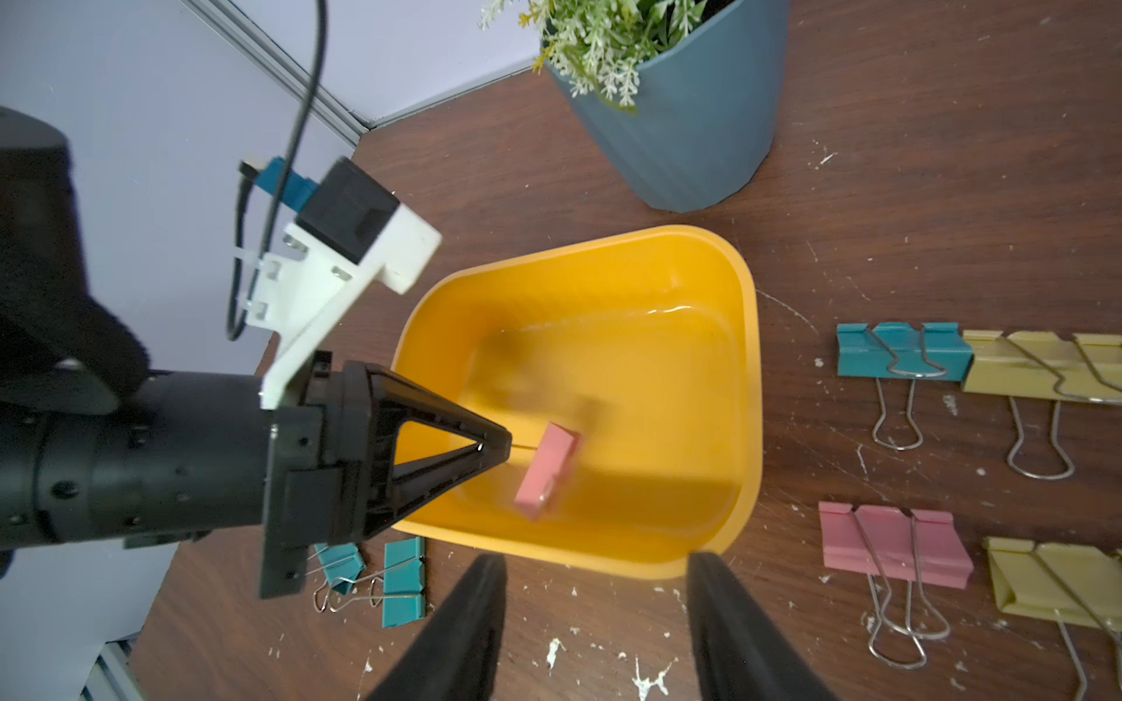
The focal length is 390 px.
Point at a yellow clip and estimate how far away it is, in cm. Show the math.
Pixel: (1026, 363)
Edge pixels: (1041, 398), (1043, 332)
Apparent size = sqrt((1043 - 1041)**2 + (398 - 332)**2) = 66 px
True size ~ 2.8 cm
Distance from the camera = focal length * true size / apparent size = 390 * 2.8 / 66 = 16.5 cm
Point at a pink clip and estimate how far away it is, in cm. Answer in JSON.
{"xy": [944, 561], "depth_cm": 15.8}
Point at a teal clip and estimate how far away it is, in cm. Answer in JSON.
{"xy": [886, 351], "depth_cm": 19.6}
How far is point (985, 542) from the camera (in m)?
0.17
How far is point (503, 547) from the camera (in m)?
0.20
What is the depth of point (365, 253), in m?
0.15
